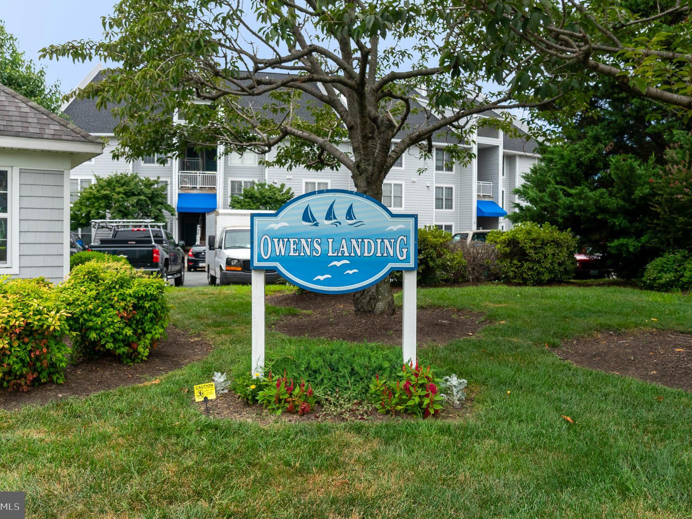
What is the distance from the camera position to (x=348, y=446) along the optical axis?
3905 millimetres

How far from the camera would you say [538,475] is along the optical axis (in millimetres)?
3503

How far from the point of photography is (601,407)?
193 inches

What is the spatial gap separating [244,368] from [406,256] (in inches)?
70.8

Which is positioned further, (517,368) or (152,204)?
(152,204)

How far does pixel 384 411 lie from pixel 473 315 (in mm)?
5120

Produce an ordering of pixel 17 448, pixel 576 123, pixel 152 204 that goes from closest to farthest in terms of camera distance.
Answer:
pixel 17 448, pixel 576 123, pixel 152 204

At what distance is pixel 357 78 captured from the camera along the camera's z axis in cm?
780

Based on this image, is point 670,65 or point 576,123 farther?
point 576,123

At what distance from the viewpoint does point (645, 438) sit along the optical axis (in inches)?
164

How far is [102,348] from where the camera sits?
20.0 feet

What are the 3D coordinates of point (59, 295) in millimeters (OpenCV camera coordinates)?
(-2929, 363, 5686)

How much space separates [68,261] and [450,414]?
7.33 m

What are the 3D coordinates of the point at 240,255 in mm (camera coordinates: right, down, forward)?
(-2782, -101, 14769)

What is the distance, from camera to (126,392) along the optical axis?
16.8ft

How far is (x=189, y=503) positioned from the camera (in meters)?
3.06

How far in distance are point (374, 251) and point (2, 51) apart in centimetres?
2189

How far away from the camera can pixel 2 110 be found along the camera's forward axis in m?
8.82

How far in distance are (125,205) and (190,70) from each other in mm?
17193

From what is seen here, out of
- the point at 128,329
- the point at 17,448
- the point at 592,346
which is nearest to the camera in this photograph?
the point at 17,448

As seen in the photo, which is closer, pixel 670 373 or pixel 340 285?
pixel 340 285

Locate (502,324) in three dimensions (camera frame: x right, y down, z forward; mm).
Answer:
(2335, 978, 8517)

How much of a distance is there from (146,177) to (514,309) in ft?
64.8
